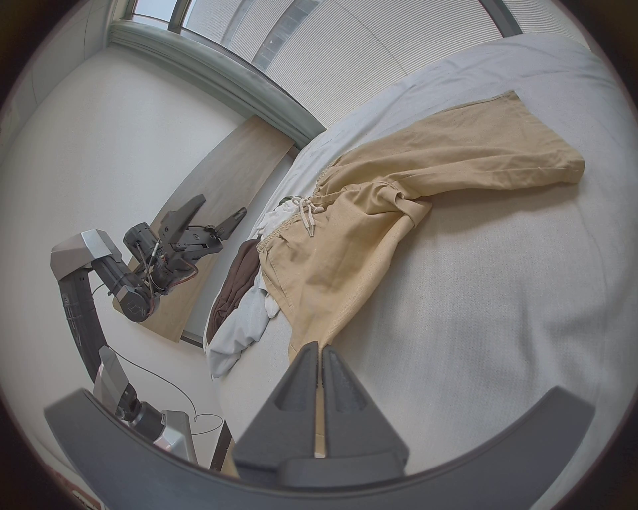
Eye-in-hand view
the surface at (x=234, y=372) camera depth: 32.0 cm
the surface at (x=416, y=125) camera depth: 24.4 cm
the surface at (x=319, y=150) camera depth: 75.6 cm
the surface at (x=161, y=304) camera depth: 62.7 cm
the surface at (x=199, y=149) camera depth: 84.0 cm
